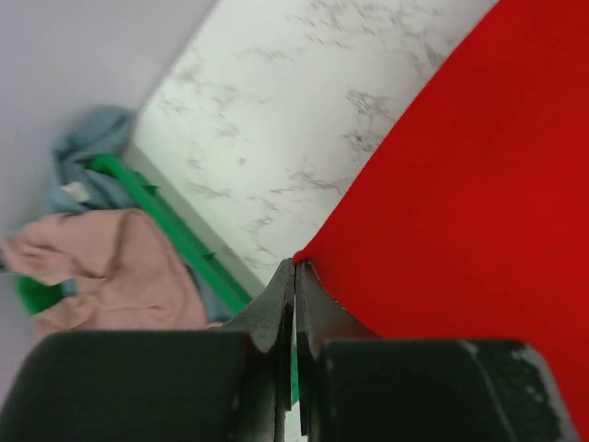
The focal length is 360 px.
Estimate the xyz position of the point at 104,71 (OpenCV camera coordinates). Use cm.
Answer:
(-23.2, -17.9, 42.5)

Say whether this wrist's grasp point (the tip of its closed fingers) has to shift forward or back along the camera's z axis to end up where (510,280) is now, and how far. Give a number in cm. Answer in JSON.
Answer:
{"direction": "forward", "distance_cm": 5.1}

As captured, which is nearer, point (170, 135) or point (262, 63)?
point (262, 63)

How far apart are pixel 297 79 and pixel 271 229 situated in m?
0.179

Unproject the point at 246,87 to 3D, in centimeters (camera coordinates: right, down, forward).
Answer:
(-6.6, -16.6, 44.5)

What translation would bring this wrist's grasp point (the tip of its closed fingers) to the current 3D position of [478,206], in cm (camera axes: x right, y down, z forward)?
(10.5, -2.7, 5.8)

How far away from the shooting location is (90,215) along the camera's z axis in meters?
0.427

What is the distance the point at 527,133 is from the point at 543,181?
0.029 m

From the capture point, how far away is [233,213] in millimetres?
449

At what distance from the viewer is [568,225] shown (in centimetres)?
19.8

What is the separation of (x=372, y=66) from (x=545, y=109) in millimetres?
222

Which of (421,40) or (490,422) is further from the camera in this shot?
(421,40)

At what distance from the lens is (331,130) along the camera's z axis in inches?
16.00

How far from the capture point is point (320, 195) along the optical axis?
1.345 feet

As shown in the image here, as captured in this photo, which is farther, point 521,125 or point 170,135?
point 170,135

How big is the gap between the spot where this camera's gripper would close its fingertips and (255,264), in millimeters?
294

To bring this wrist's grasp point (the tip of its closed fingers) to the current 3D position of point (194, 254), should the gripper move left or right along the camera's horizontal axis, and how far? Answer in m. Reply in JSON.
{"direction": "left", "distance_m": 0.114}

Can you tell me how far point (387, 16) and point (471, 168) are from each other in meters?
0.261

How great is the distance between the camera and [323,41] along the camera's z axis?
411mm

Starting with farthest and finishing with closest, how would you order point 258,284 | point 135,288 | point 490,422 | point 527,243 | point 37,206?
point 37,206, point 135,288, point 258,284, point 527,243, point 490,422

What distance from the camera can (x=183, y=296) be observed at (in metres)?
0.449

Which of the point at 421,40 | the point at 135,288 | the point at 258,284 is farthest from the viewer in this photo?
the point at 135,288

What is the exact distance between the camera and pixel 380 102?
0.388 m

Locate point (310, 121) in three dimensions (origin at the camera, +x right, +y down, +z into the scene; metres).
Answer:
(0.013, -0.116, 0.415)

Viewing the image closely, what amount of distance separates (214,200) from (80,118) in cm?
19.6

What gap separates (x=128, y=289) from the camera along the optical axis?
1.534 feet

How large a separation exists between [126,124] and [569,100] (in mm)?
476
